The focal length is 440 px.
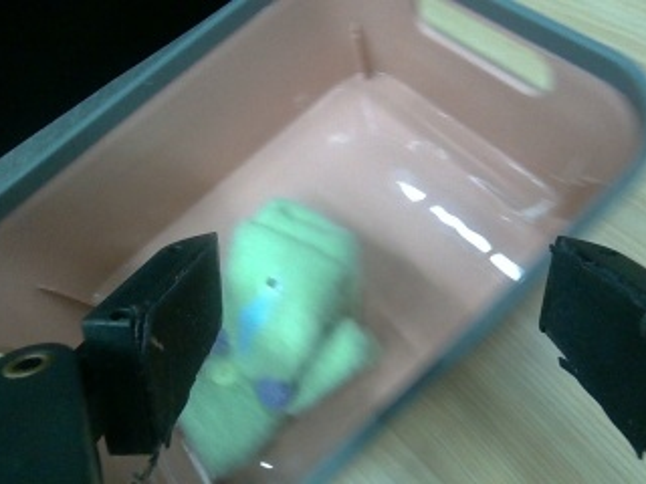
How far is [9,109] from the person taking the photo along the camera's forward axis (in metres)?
0.827

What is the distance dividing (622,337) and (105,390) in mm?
83

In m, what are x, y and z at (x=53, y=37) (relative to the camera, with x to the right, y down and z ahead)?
(-0.482, -0.367, 0.796)

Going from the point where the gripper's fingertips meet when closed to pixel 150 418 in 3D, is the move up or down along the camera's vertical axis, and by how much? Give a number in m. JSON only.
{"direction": "down", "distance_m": 0.021}

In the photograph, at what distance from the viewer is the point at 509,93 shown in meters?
0.209

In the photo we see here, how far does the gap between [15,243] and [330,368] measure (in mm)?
171

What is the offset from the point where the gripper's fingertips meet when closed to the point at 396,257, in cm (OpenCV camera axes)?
(2.8, 0.2, 12.8)

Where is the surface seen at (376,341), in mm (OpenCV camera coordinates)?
(28, 51, 225)

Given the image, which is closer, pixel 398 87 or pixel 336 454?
pixel 336 454

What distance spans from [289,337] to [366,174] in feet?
0.402

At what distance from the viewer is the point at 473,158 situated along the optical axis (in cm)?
24.9

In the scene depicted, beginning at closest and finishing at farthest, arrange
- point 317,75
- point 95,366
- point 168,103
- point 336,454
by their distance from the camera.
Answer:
point 95,366
point 336,454
point 168,103
point 317,75

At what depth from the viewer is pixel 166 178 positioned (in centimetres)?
25.9

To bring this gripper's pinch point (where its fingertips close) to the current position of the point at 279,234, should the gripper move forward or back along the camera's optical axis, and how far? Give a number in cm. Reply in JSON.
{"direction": "forward", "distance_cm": 8.6}

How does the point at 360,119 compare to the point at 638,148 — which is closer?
the point at 638,148

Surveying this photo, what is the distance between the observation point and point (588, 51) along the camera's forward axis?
16.0 centimetres

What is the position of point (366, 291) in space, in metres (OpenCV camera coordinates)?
(0.024, 0.027, 0.237)

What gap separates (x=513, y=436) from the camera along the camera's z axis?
7.61 inches

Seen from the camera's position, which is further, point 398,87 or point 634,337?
point 398,87

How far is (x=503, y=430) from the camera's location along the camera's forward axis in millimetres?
195

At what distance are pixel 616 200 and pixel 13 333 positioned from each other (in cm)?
26.3

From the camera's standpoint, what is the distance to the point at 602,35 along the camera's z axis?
26.4 cm

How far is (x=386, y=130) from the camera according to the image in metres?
0.273

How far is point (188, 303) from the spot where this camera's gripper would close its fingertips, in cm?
4.9

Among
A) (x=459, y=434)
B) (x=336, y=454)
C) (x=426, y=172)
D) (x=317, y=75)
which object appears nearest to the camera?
(x=336, y=454)

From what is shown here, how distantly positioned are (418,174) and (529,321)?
10.1 cm

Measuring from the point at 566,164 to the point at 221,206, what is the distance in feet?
0.647
